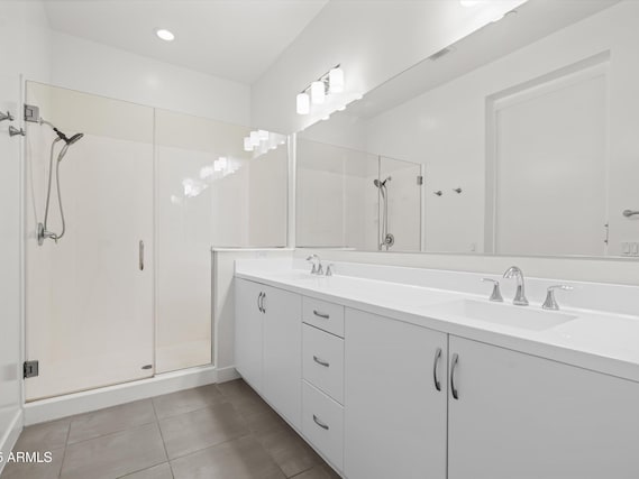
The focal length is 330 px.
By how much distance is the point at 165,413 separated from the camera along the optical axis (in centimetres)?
200

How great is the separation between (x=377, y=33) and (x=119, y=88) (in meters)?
2.32

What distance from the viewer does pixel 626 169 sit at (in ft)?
3.14

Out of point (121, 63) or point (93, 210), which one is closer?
point (93, 210)

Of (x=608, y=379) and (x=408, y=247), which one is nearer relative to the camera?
(x=608, y=379)

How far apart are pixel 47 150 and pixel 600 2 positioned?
115 inches

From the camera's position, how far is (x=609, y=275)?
1009mm

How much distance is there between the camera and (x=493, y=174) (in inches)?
52.4

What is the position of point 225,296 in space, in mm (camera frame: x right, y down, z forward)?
(-707, 431, 2495)

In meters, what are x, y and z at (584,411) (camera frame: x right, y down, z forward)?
(0.52, 0.34, 0.63)

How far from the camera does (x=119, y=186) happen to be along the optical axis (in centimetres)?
247

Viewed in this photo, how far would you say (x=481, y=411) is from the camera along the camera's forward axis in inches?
31.3

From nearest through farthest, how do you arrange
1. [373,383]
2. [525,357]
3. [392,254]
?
[525,357] < [373,383] < [392,254]

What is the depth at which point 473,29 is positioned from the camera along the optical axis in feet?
4.58

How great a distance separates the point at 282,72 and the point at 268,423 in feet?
9.17

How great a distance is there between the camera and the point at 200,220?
8.94 feet

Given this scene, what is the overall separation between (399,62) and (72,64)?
2.67m

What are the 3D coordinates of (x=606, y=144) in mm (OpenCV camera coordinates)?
(907, -301, 997)

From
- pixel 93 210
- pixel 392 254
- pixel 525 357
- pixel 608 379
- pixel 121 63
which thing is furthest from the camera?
pixel 121 63

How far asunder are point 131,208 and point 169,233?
31 cm

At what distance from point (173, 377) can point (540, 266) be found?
2.32m

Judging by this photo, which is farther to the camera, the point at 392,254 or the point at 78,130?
the point at 78,130

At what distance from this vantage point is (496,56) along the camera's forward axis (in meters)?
1.31
